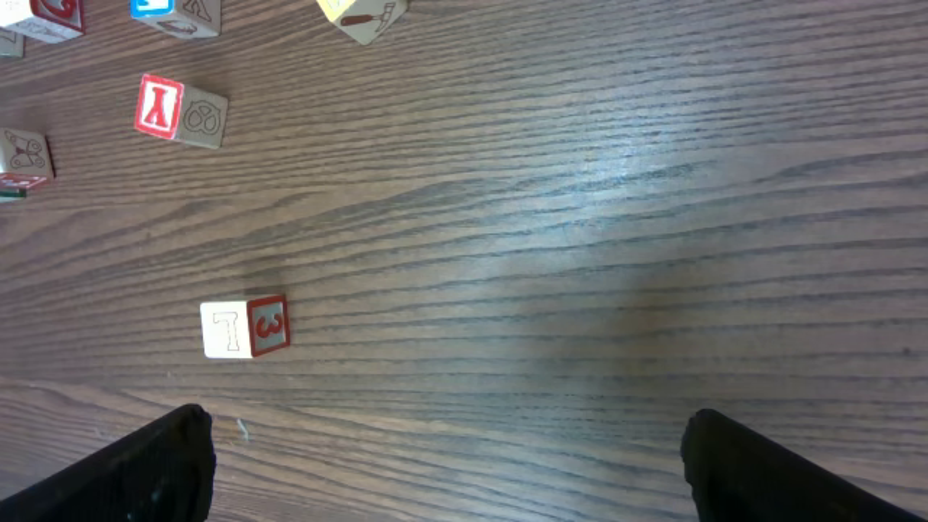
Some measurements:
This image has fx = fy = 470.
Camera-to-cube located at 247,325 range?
23.4 centimeters.
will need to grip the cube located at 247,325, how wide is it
2.9 centimeters.
